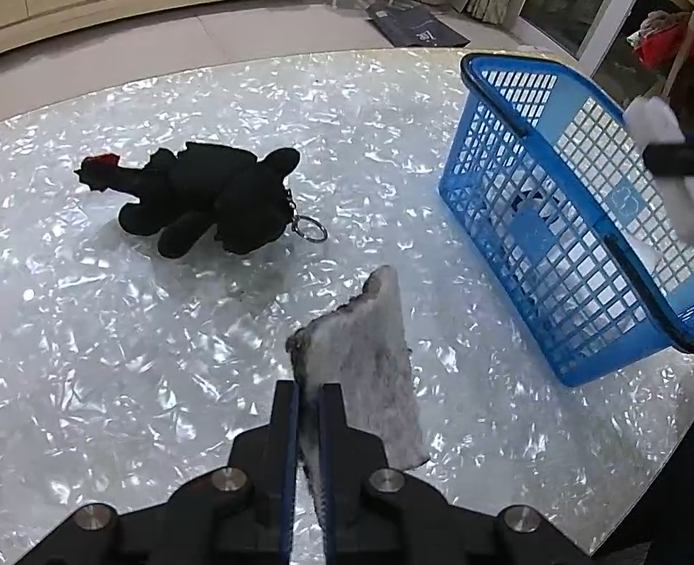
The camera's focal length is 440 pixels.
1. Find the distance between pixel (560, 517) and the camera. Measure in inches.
10.1
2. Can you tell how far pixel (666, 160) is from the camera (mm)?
173
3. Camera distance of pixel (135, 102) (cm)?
38.0
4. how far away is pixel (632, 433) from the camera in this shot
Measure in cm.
30.6
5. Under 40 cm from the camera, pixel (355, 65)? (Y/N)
N
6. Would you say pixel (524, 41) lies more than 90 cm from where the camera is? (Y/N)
Y
